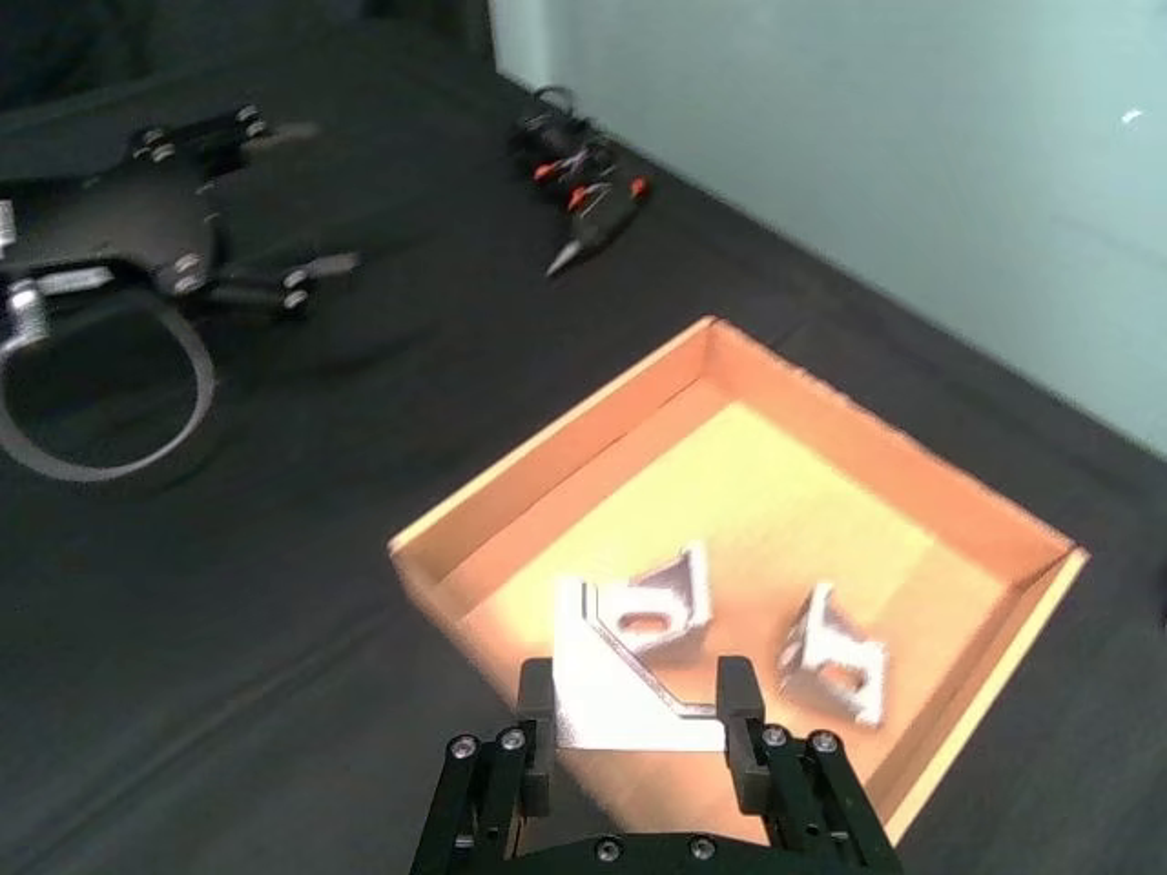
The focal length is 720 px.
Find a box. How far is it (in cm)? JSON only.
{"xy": [719, 445], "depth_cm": 37.3}
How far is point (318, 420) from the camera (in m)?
0.381
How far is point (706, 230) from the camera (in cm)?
49.8
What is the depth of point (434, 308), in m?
0.442
